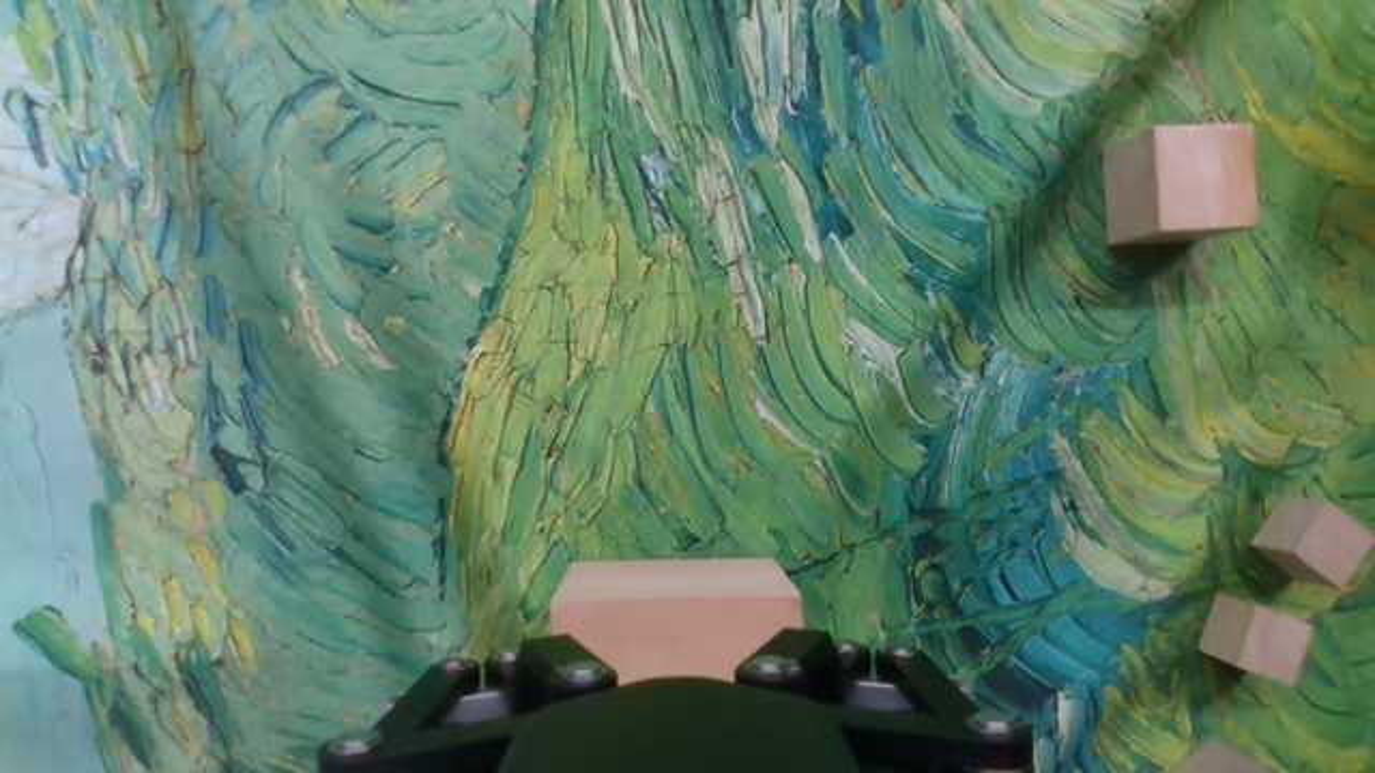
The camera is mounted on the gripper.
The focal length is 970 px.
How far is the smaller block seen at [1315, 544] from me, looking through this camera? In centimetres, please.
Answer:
~29.9 centimetres
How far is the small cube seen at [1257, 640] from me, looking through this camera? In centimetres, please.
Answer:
~29.7 centimetres
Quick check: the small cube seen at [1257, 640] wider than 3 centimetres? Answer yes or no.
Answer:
no
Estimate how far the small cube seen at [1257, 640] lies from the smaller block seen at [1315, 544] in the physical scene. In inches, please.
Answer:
~1.4 inches
